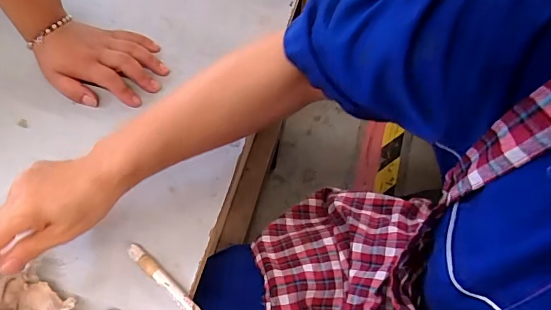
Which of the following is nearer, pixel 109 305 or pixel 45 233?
pixel 45 233

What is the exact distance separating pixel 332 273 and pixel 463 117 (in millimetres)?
224

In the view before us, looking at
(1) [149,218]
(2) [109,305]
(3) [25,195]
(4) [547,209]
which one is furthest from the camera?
(1) [149,218]

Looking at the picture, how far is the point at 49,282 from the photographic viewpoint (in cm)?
36.1

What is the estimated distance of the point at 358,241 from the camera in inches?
18.17

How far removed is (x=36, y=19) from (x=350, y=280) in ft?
1.52

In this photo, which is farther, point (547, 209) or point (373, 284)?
point (373, 284)

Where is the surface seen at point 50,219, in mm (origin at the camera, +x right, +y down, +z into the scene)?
(-182, 52, 315)

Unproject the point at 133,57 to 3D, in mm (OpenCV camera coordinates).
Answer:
(-171, -116, 488)

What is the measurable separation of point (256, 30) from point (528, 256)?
40.5 centimetres

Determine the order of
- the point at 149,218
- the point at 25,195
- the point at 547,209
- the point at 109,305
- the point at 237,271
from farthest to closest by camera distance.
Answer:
1. the point at 237,271
2. the point at 149,218
3. the point at 109,305
4. the point at 25,195
5. the point at 547,209

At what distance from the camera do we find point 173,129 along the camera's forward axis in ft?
1.17

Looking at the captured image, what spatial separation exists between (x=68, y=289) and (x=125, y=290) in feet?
0.18

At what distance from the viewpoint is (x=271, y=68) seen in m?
0.37

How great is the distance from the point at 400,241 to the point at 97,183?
311 mm

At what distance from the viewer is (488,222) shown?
0.953 feet

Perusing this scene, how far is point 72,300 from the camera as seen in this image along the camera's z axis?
347 mm

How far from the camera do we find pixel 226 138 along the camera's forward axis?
1.268ft

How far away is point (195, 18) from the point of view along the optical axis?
564 millimetres

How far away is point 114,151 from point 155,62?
19.3 cm

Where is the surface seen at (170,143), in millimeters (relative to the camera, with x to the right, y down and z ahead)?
(-94, -10, 361)

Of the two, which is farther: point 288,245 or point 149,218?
point 288,245

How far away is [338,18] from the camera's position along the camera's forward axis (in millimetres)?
335
